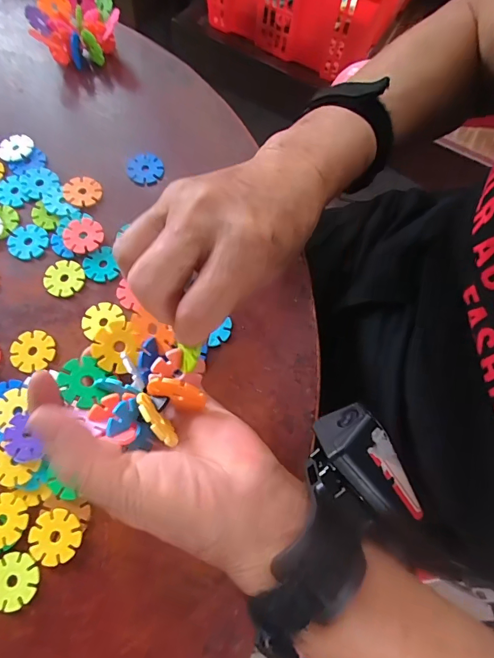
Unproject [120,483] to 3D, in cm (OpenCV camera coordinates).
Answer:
(-5.4, 6.6, 16.8)

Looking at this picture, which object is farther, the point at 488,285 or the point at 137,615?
the point at 137,615

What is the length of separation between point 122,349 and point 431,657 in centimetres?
21.1

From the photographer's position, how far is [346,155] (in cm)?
22.3

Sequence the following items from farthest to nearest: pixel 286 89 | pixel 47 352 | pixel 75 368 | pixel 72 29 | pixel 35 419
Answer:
pixel 286 89 > pixel 72 29 > pixel 47 352 > pixel 75 368 > pixel 35 419

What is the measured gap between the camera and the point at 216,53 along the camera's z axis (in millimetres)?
693

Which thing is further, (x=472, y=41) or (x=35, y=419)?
(x=472, y=41)

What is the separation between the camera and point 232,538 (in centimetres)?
17.3

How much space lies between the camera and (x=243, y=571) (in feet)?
0.571

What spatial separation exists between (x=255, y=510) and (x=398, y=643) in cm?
8.0

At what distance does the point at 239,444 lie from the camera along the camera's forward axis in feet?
0.654

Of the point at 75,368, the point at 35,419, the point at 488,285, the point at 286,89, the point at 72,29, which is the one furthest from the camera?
the point at 286,89

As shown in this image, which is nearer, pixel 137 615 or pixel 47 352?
pixel 137 615

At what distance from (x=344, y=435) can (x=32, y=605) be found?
0.220 meters

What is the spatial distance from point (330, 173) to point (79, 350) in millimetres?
216

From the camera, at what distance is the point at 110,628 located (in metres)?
0.237

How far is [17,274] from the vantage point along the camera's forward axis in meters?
0.317

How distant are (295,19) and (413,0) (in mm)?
250

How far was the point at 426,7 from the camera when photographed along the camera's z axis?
30.36 inches

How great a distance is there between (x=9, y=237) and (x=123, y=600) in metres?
0.283

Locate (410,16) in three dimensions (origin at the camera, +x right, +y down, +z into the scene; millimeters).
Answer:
(314, -601, 766)

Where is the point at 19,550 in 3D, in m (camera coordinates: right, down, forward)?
(-0.145, 0.142, 0.252)

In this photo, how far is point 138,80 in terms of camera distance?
395 millimetres
